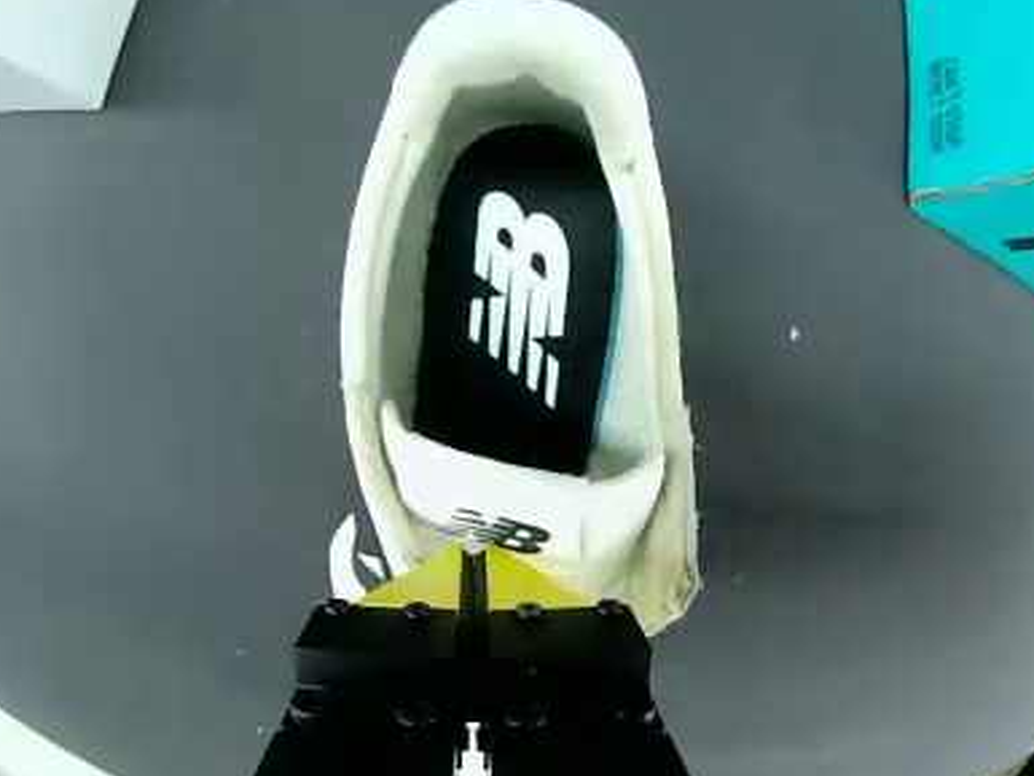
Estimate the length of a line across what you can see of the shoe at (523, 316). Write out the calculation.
Real size ≈ 7.4 cm
Endpoints: (342, 335), (676, 300)
Size in the image = √((676 - 342)² + (335 - 300)²) = 336 px
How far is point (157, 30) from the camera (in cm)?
19.6
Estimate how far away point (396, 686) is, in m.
0.071
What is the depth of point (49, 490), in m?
0.214
